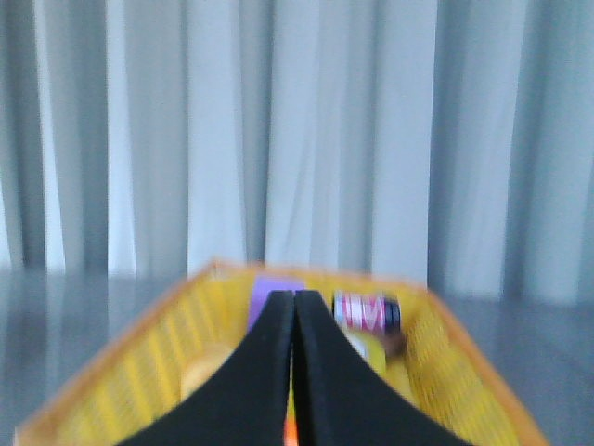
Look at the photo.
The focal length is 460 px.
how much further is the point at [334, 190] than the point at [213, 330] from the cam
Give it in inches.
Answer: 9.6 in
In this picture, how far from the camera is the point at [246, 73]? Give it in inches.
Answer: 28.8 in
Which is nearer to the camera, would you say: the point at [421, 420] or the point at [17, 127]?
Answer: The point at [421, 420]
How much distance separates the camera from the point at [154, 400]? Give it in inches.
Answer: 14.1 in
